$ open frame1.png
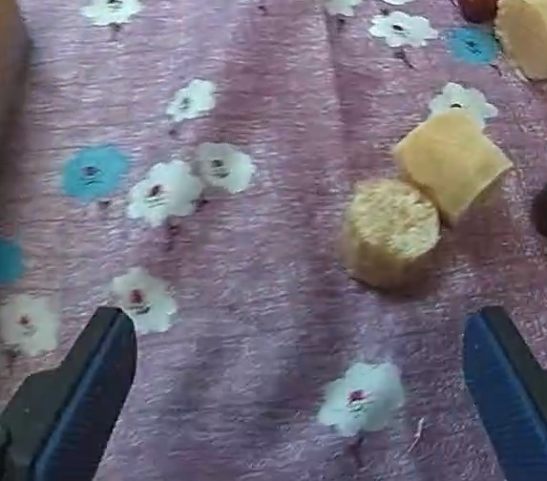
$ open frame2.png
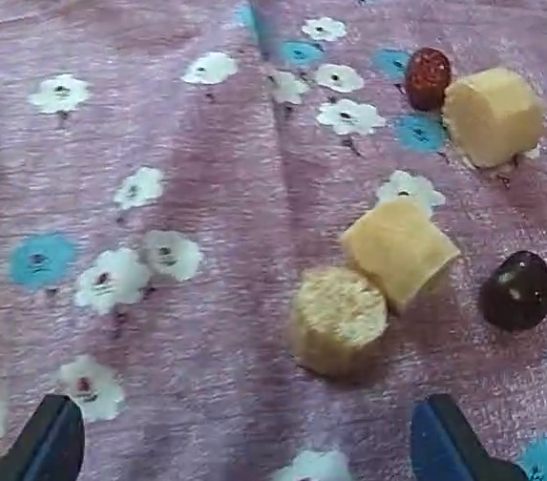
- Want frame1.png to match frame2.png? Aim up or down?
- up
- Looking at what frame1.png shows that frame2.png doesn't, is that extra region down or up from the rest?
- down
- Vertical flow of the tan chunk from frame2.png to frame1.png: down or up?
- up
